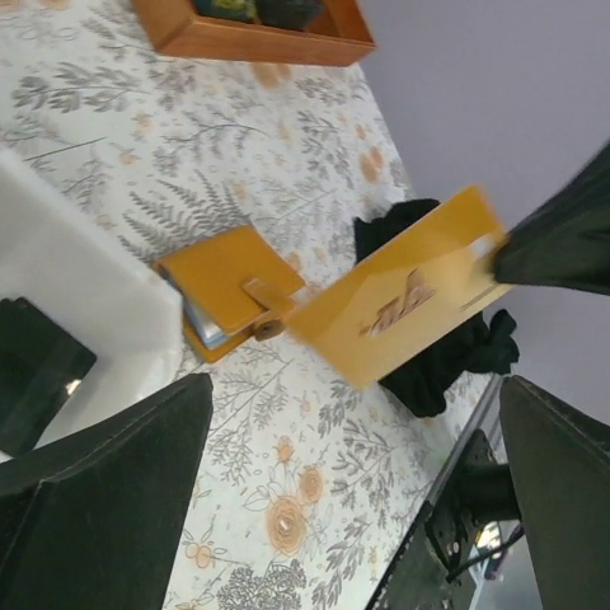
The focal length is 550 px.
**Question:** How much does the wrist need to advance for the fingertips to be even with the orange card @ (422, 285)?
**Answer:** 0.058m

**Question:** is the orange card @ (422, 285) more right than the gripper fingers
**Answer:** Yes

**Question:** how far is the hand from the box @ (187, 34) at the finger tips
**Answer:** 0.386m

